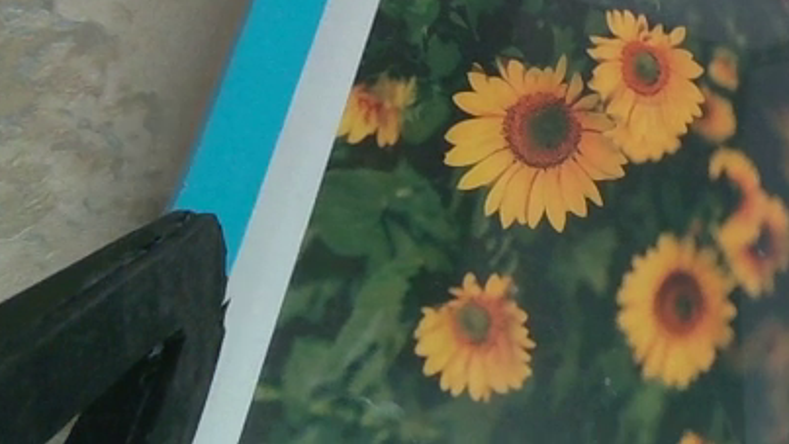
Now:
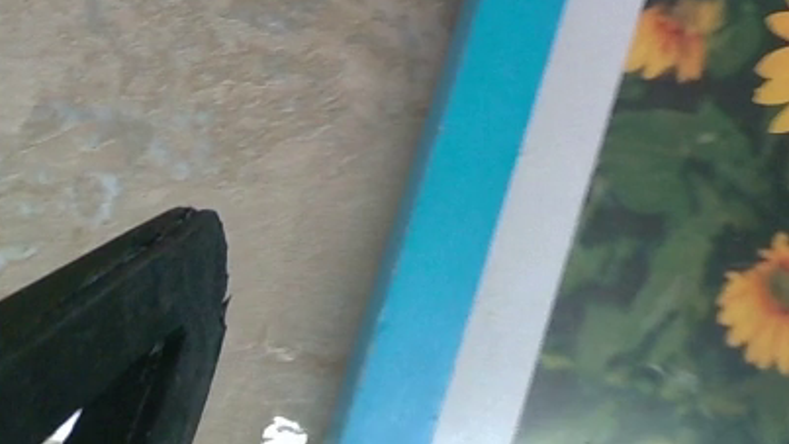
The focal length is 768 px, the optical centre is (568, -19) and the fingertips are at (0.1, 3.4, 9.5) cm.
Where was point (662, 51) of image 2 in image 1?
[364, 121]
